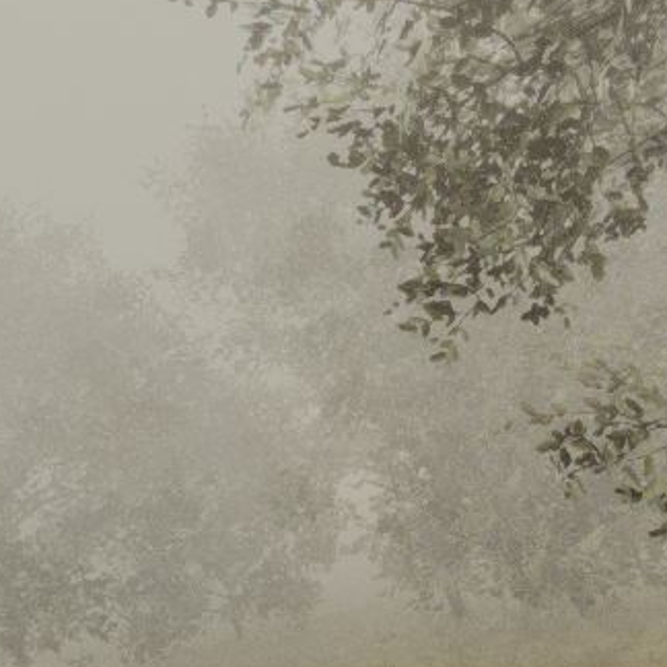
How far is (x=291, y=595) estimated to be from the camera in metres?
22.7

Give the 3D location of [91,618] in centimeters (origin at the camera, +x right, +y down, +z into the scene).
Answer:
(-641, 759, 1676)

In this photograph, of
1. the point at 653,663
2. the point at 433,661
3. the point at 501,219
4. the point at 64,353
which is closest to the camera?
the point at 501,219

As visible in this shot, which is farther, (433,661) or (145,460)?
(145,460)

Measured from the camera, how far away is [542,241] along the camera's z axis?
4.91 metres

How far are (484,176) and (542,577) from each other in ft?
44.9

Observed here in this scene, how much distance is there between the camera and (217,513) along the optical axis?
65.6 ft

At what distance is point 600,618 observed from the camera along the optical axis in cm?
1560

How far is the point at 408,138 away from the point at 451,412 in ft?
42.3

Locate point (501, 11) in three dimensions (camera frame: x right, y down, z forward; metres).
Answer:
(1.22, -2.31, 5.05)

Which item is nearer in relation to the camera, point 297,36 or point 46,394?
point 297,36

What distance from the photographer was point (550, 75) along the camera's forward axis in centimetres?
446

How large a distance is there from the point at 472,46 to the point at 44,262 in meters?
20.6

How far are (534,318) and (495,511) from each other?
40.4 feet

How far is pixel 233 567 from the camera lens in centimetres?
2416

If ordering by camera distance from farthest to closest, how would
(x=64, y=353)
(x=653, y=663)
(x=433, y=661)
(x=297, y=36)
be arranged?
(x=64, y=353), (x=433, y=661), (x=653, y=663), (x=297, y=36)

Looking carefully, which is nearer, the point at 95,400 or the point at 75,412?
the point at 75,412

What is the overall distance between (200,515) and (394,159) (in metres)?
17.0

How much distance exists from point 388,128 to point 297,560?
23.3 meters

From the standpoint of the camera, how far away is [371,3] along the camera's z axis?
574cm

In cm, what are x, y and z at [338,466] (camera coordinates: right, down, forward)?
(18, 474, 2277)
